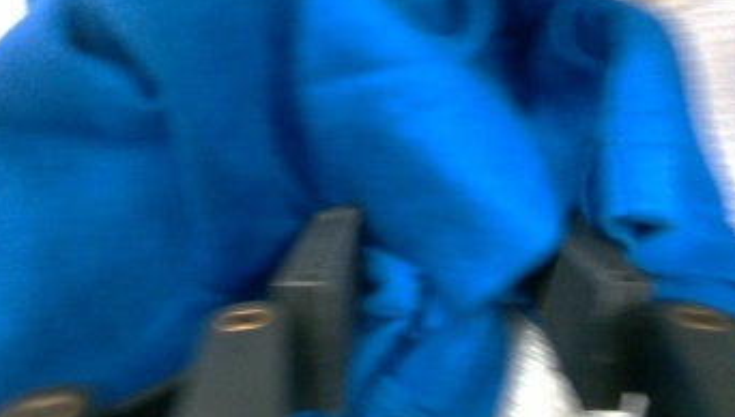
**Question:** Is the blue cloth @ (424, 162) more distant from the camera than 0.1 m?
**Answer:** No.

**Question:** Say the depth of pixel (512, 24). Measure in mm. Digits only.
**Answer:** 96

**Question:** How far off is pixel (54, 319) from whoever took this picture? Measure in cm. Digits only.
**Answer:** 8.1

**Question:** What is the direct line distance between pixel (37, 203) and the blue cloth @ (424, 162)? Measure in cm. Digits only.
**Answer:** 6.5

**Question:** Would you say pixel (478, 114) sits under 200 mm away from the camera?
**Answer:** Yes.

